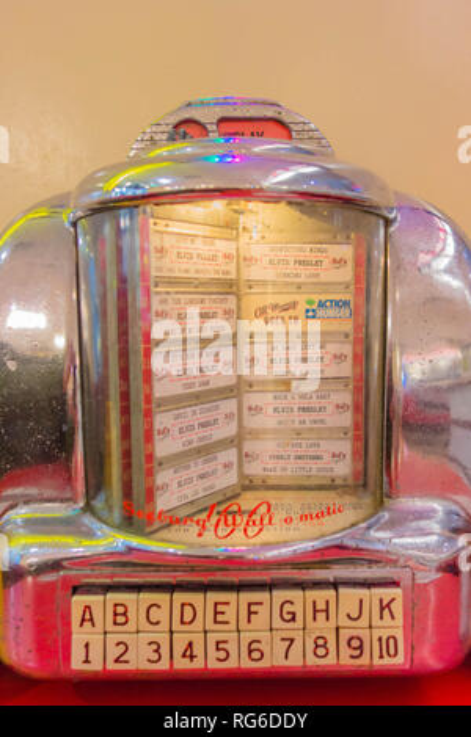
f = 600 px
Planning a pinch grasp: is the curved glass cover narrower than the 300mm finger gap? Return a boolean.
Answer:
true
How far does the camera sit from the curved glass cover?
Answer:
approx. 378mm
